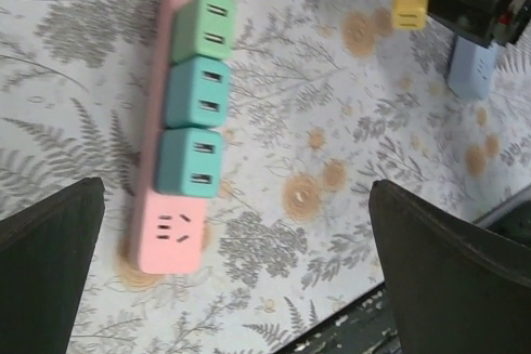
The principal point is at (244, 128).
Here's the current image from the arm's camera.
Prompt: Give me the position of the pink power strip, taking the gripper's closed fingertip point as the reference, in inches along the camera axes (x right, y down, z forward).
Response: (-1.9, 1.9, 6.2)

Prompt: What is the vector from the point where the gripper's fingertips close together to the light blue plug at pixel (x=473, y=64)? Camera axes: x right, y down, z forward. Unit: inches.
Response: (10.0, -3.5, 14.1)

